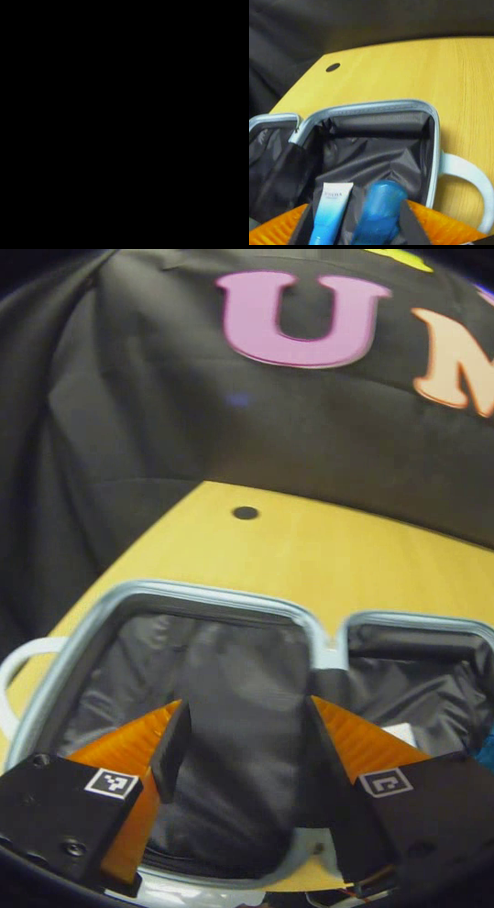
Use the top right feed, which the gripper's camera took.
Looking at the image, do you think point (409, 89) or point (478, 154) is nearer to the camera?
point (478, 154)

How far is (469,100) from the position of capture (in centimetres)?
35.3

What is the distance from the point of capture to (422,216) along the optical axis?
0.374ft

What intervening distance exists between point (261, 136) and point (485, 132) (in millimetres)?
489

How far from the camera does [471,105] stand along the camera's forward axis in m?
0.344

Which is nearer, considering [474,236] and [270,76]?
[474,236]

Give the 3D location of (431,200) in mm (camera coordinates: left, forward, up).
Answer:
(-65, 183, -92)

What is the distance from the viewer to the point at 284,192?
0.898 feet

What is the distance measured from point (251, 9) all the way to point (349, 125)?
745 millimetres

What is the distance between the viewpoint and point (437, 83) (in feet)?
1.365

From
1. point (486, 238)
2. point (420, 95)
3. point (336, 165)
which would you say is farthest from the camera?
point (420, 95)

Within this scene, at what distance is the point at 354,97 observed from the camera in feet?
1.627

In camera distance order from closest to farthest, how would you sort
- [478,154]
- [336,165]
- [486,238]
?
[486,238], [478,154], [336,165]

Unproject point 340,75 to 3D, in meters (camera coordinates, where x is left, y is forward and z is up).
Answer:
(0.098, 0.599, 0.171)

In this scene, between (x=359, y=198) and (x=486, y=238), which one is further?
(x=359, y=198)

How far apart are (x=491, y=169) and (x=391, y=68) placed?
0.391 meters

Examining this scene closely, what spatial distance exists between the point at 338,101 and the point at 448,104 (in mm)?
287

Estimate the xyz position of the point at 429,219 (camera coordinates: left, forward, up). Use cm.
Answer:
(-3.9, 10.9, -7.2)

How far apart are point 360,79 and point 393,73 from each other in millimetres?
99

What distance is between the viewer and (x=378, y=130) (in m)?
0.321

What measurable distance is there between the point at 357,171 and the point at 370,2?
0.553 metres

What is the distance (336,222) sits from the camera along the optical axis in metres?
0.251

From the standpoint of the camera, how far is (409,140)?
1.023 ft
